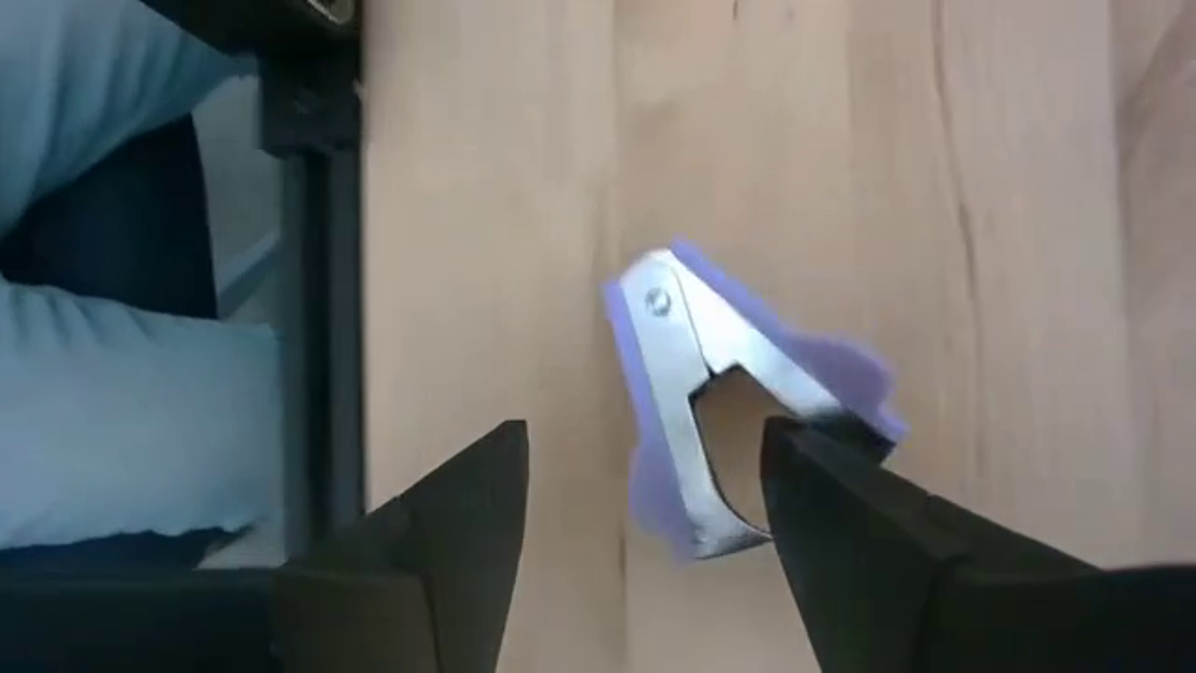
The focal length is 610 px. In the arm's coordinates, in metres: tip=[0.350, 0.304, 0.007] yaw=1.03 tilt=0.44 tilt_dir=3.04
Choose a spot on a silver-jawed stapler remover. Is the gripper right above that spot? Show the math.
Silver-jawed stapler remover: at (696, 326)
Spot straight below the gripper: (655, 439)
Offset right in the image ≈ 0.008 m
Offset up in the image ≈ 0.021 m
Image right, in the arm's axes = (cos(yaw), sin(yaw)) = (cos(1.03), sin(1.03)) = (0.515, 0.857)
Image up, in the arm's axes = (-sin(yaw), cos(yaw)) = (-0.857, 0.515)
Move = offset right · image right + offset up · image up = 0.008 · (0.515, 0.857) + 0.021 · (-0.857, 0.515) = (-0.014, 0.018) m
New position = tip + move = (0.350, 0.304) + (-0.014, 0.018) = (0.336, 0.322) m
Distance to move = √((-0.014)² + 0.018²) = 0.023 m
Lined up (within 0.02 m)? 0.023 ≥ 0.02, so no
